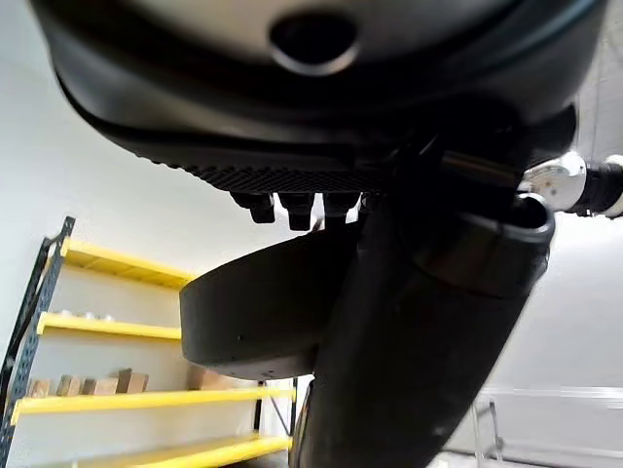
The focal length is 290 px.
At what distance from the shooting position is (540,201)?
0.066 m

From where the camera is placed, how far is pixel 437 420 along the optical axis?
78 millimetres

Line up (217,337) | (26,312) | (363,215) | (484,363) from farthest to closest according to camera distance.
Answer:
(26,312)
(217,337)
(363,215)
(484,363)

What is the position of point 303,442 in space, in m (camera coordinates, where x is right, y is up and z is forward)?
(-0.007, -0.067, 0.101)

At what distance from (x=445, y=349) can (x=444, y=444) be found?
0.120 ft

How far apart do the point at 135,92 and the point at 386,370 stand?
0.261 feet

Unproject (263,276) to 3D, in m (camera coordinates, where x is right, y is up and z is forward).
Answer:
(-0.022, -0.011, 0.107)

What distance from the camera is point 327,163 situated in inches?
2.54

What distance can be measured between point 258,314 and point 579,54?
0.108 metres

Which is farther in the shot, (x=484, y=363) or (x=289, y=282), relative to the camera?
(x=289, y=282)

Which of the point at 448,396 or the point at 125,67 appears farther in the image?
the point at 448,396

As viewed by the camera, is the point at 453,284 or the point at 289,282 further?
the point at 289,282

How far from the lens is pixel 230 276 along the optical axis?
4.48 inches

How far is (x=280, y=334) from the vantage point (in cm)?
10.4

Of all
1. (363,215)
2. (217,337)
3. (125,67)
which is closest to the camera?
(125,67)

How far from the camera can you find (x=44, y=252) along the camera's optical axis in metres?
1.387

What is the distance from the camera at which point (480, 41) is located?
0.159 feet

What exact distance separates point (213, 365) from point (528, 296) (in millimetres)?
117

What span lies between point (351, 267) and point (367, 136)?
0.035m

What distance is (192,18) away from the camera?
0.154 ft

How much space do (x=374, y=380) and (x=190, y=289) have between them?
3.76 inches

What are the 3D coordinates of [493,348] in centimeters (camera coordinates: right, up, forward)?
(4.1, -2.6, 7.3)

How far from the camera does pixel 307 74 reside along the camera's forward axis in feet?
0.173
